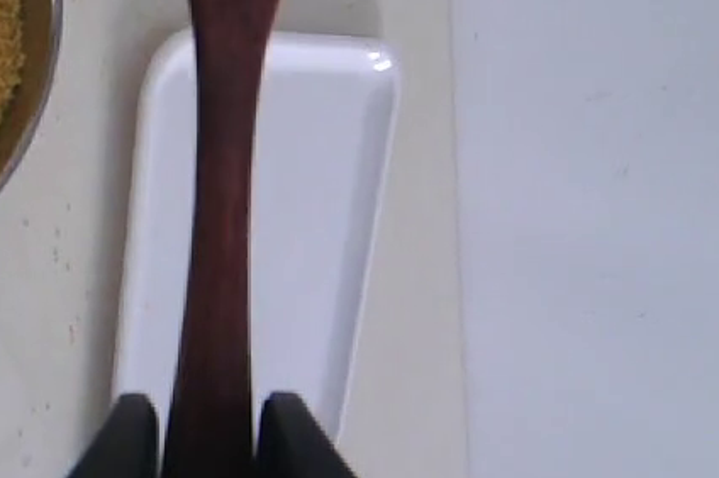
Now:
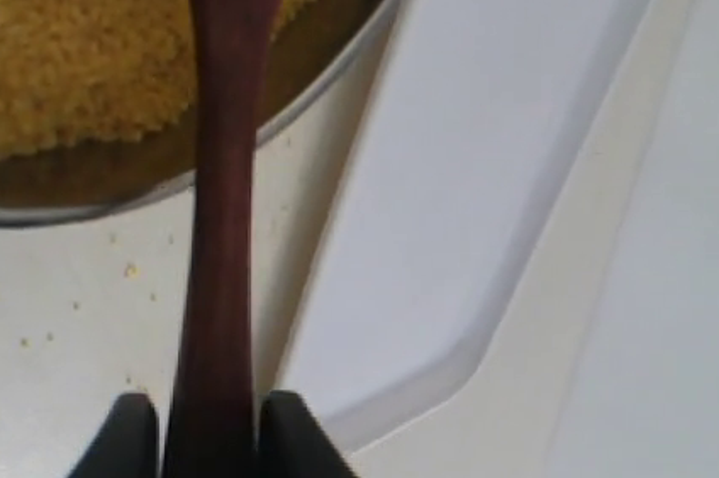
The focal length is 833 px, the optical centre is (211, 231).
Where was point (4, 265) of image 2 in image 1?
out of view
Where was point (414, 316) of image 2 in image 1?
hidden
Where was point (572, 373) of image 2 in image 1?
[465, 451]
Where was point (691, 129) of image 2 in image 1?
[485, 216]
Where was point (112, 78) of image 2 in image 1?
out of view
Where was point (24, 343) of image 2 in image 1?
out of view
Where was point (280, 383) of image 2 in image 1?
hidden
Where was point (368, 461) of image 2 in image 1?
out of view
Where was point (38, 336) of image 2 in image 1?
out of view
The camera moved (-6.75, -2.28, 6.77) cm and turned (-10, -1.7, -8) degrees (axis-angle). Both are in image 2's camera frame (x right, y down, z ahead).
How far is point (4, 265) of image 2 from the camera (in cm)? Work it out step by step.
Same point in image 1: out of view, so can't triangulate
Depth by eye ≈ 19.8 cm
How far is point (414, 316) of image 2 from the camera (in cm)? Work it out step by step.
Same point in image 1: hidden, so can't triangulate
Depth by eye ≈ 38.6 cm
